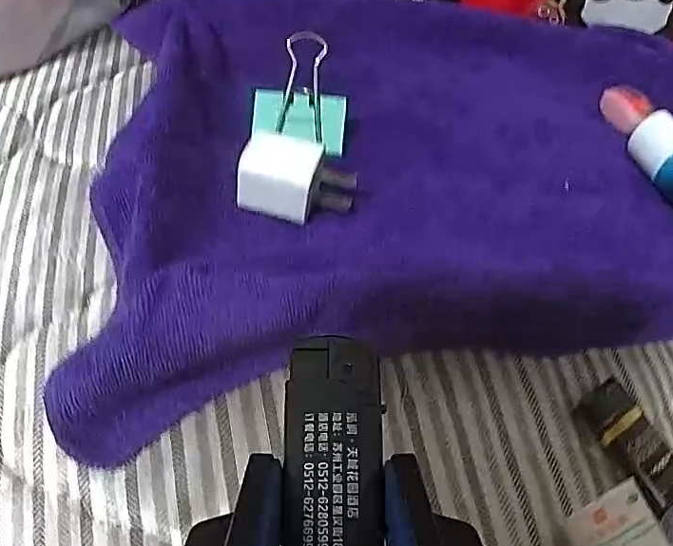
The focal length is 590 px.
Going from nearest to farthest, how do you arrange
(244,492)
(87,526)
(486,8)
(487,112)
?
(244,492) < (87,526) < (487,112) < (486,8)

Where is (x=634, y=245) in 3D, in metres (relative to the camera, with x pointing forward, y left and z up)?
(0.258, -0.145, 0.016)

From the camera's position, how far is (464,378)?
205mm

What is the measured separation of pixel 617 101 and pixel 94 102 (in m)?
0.30

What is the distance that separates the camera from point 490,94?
31.6cm

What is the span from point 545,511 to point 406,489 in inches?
4.08

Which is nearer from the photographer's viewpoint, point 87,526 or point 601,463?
point 87,526

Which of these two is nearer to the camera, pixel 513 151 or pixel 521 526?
pixel 521 526

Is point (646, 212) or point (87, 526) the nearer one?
point (87, 526)

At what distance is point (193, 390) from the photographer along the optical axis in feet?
0.59

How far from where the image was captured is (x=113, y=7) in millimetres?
316

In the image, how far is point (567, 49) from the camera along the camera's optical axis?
0.33 metres

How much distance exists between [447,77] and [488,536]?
0.25m

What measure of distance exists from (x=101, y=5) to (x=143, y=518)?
29.3 cm

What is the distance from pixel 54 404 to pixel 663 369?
23.5cm

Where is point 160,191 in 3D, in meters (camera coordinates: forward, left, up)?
(0.193, 0.060, 0.029)

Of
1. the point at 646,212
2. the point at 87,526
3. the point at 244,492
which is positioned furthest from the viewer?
the point at 646,212

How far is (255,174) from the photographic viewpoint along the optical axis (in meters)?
0.22

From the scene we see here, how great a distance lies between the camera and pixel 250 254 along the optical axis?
0.21 meters

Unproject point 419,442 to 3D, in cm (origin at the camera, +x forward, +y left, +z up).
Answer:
(18.8, -2.8, -5.6)

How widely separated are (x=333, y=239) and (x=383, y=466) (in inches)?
5.00

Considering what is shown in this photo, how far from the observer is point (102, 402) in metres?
0.16

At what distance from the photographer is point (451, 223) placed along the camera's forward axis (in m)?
0.25
